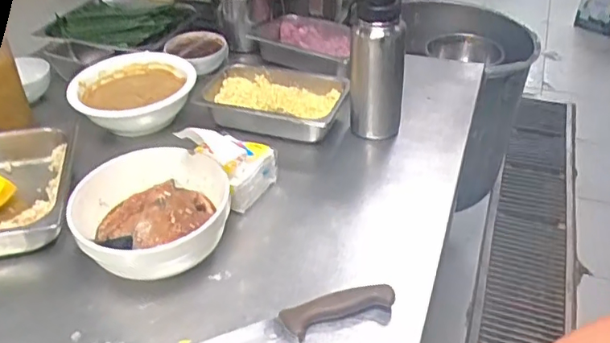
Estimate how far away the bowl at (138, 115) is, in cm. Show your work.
Edges: (66, 98), (197, 79)
Actual span ≈ 24.9 cm
Apparent span = √((197 - 66)² + (98 - 79)²) = 132 px
Focal length ≈ 550 px
Distance from the camera = focal length × actual span / apparent span = 550 × 24.9 / 132 = 103.8 cm
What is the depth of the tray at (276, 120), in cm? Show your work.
Edges: (193, 97), (334, 121)
Actual span ≈ 26.2 cm
Apparent span = √((334 - 193)² + (121 - 97)²) = 143 px
Distance from the camera = focal length × actual span / apparent span = 550 × 26.2 / 143 = 100.8 cm
